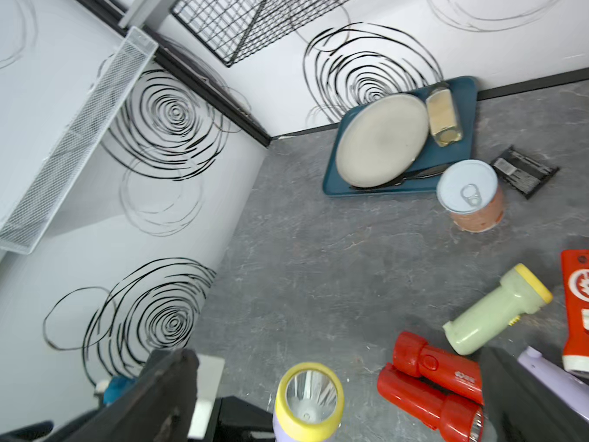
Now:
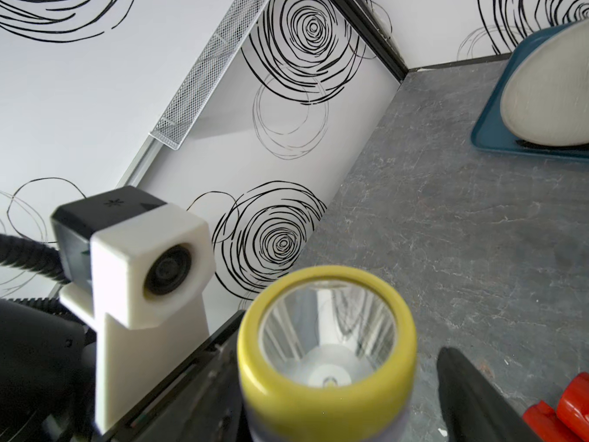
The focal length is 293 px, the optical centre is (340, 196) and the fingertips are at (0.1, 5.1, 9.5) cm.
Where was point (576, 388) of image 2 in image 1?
[399, 342]
